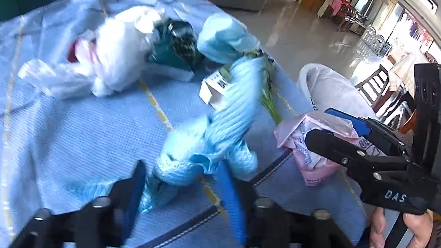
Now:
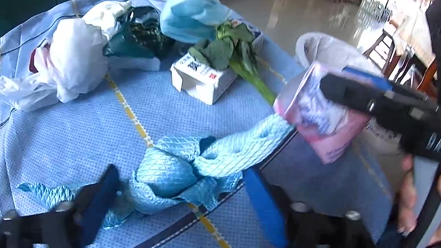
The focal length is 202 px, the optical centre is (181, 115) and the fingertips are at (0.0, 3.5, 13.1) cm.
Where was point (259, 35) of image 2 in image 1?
[273, 62]
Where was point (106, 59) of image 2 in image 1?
[146, 63]
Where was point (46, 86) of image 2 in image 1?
[83, 77]
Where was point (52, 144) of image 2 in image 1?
[84, 134]
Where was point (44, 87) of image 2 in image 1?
[80, 78]
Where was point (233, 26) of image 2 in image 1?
[258, 55]
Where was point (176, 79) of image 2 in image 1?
[205, 92]
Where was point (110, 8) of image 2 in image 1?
[147, 14]
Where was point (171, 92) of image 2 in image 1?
[198, 102]
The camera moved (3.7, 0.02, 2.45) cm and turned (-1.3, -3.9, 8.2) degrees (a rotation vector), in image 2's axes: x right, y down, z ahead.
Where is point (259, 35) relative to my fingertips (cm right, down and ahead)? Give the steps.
In image 1: (273, 62)
Lens distortion: noticeable, but triangulation still works here
With the camera's turn undone = (273, 62) rotated by (1.3, 3.9, -8.2) degrees = (282, 41)
Disparity in x = 282 - 259 = 23 px
Pixels from centre = 282 - 181 = 101 px
Depth = (focal length * move right - pixels from centre * move ahead) / disparity = (202 * 3.7 - 101 * 2.45) / 23 = (747.4 - 247.45) / 23 = 499.95 / 23 = 21.7 cm
Right of the camera ~ 9.5 cm
Down from the camera ~ -9.7 cm
From the fingertips = (right, down, depth) - fingertips = (9.5, -9.7, 21.7) - (0.0, 3.5, 13.1) = (9.5, -13.2, 8.6) cm
Would the fingertips close on that exact spot? no
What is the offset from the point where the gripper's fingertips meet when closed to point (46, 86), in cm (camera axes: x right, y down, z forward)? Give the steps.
In image 1: (83, 77)
Lens distortion: too large to triangulate
Depth ~ 14.5 cm
Right of the camera ~ -11.7 cm
Down from the camera ~ -2.5 cm
From the fingertips = (right, down, depth) - fingertips = (-11.7, -2.5, 14.5) - (0.0, 3.5, 13.1) = (-11.7, -6.0, 1.4) cm
Would the fingertips close on that exact spot? no
